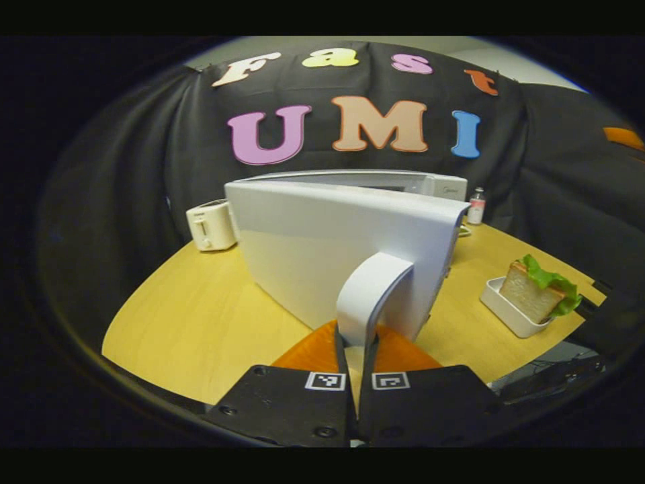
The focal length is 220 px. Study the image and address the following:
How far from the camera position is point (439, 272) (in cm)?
9.5

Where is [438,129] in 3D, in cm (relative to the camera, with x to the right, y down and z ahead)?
(42.9, -51.0, 64.0)

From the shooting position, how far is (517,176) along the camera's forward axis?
2.187 feet

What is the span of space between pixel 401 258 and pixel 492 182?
100.2 cm

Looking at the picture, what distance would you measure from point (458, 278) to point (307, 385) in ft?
1.316

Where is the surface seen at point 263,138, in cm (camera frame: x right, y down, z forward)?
(-22.3, -41.0, 66.4)

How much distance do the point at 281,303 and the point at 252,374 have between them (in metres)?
0.243

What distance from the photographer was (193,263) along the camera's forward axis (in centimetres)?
52.6

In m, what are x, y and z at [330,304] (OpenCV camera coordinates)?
(0.006, 0.065, 0.189)

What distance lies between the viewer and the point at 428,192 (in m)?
0.321

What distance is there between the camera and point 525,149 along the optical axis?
0.566 m

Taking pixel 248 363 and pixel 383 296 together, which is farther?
pixel 248 363

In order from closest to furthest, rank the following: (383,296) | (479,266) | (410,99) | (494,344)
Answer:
1. (383,296)
2. (494,344)
3. (479,266)
4. (410,99)

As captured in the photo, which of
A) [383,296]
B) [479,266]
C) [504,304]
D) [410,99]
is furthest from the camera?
[410,99]

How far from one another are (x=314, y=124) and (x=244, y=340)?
2.378ft

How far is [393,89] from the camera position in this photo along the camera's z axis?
0.567 m

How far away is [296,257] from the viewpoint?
200mm

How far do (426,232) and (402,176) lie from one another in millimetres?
266

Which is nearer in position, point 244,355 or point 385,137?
point 244,355

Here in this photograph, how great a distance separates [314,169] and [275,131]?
22.0cm

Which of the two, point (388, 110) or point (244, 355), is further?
point (388, 110)

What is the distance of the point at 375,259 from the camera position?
0.114 m

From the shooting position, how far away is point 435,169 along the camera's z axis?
0.730 metres
